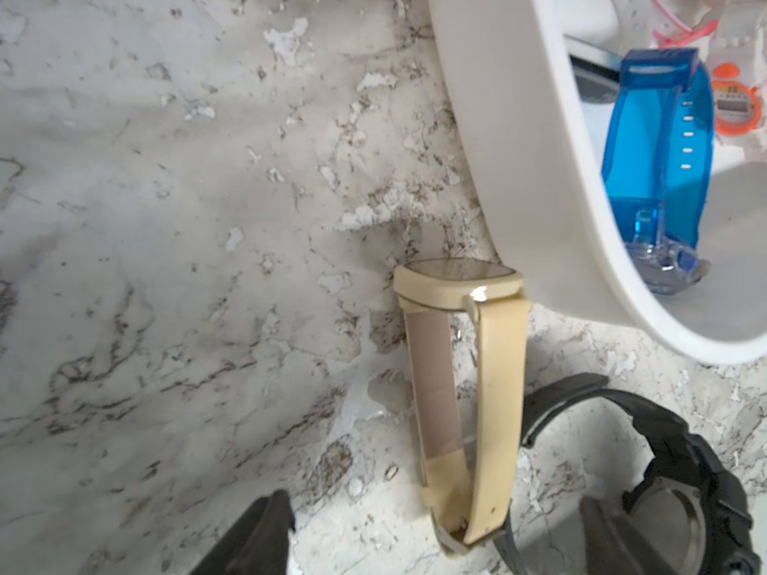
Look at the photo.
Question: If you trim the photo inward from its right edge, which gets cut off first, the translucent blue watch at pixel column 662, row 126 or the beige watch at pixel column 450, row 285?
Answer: The translucent blue watch

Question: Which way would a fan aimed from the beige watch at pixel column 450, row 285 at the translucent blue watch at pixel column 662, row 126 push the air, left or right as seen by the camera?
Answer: Right

